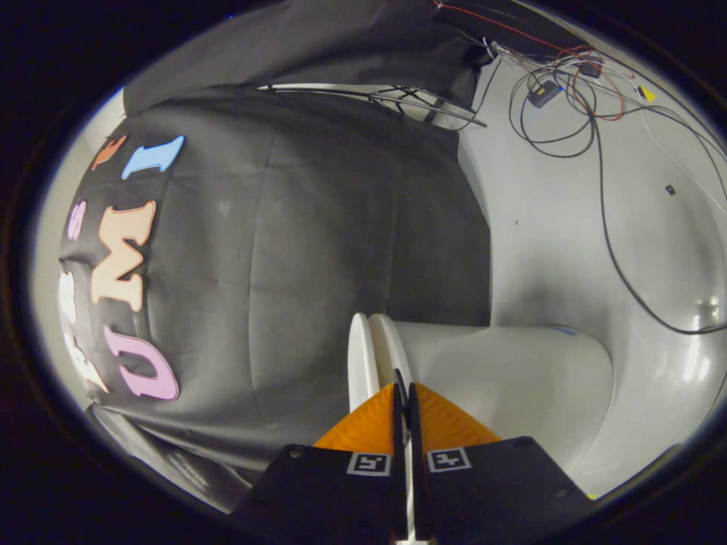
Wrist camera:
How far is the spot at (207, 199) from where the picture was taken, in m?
0.510
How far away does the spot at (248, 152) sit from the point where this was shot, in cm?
52.9
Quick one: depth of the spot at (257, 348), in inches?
19.9
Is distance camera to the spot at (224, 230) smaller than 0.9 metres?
Yes.
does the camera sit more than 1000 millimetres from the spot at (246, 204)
No.
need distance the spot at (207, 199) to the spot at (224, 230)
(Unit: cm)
12.6
